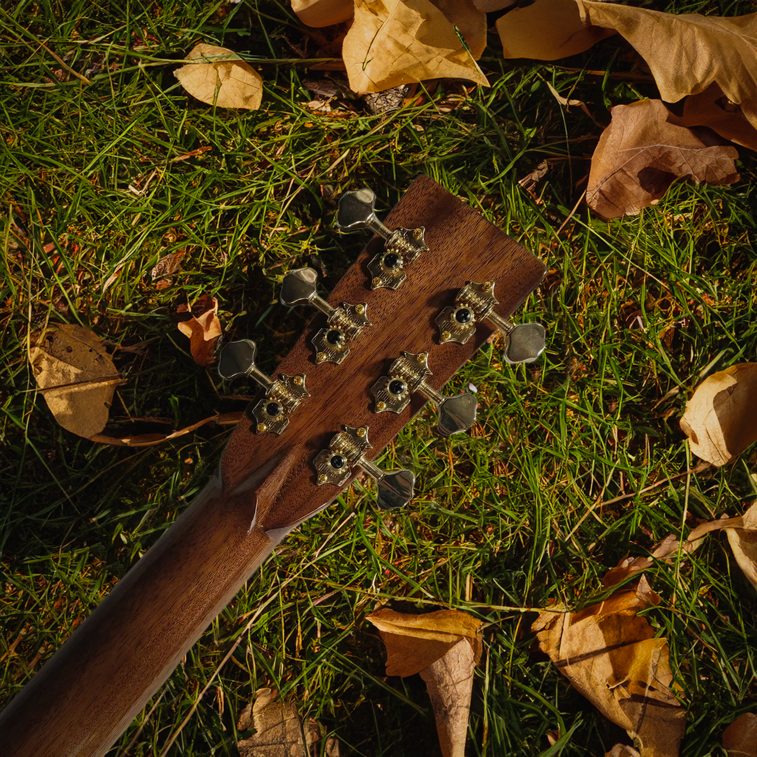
Query: The large dry leaf at pixel (649,159) — how wide is it in reality in cm? Roughly is fine. Answer in a sentence.
Result: The real width of the large dry leaf at pixel (649,159) is roughly 6 cm.
Query: Before I do anything, I need to know how wide the dry brown leaf at pixel (619,666) is. Measure in cm. Roughly is fine. Answer in a sentence.
Result: The width across the dry brown leaf at pixel (619,666) works out to 6 cm.
Query: From this vantage point, how far off is the large dry leaf at pixel (649,159) in cm? Roughly is fine. Answer in a sentence.
Result: The depth of the large dry leaf at pixel (649,159) is 56 cm.
